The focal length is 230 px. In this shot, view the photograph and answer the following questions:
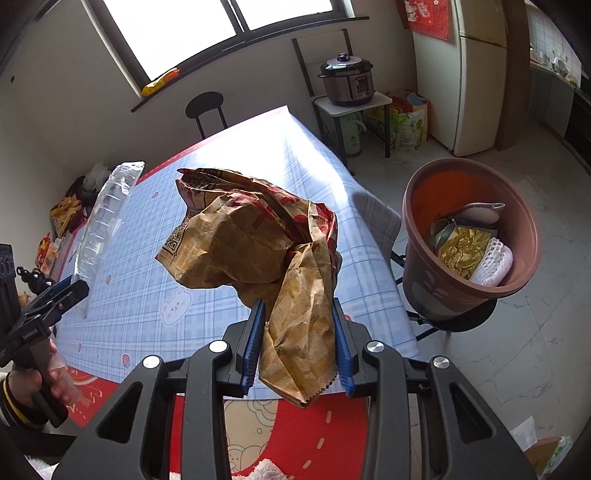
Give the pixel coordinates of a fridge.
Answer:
(477,74)

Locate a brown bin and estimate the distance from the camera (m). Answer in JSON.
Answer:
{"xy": [469, 229], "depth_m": 0.315}

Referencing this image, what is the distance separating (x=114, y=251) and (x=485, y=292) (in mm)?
756

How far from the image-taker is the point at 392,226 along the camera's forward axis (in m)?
0.305

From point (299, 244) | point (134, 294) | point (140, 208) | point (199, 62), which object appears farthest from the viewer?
point (199, 62)

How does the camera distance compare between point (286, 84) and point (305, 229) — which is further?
point (286, 84)

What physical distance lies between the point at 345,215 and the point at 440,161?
10.00 inches

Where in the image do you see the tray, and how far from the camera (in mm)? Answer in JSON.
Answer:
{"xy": [101, 214], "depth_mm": 171}

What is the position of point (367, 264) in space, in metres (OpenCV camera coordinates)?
(0.071, 0.018, 0.211)

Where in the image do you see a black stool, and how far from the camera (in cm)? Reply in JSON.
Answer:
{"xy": [205, 101], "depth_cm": 97.5}

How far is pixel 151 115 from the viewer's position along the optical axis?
103.6 centimetres

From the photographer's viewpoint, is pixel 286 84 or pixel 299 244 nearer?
pixel 299 244

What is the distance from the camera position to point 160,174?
589 mm

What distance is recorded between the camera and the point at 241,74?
1048 mm

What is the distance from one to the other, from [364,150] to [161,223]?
1444mm

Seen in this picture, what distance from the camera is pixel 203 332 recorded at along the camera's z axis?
26.6 cm

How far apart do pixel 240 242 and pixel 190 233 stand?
32 mm

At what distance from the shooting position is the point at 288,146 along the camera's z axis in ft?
1.335

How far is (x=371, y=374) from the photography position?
0.064m

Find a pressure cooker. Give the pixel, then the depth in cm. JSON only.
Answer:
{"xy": [345, 79], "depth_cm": 89.8}

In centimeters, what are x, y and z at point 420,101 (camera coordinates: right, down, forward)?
(86.6, -98.9, 115.1)

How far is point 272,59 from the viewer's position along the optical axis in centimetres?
101.9
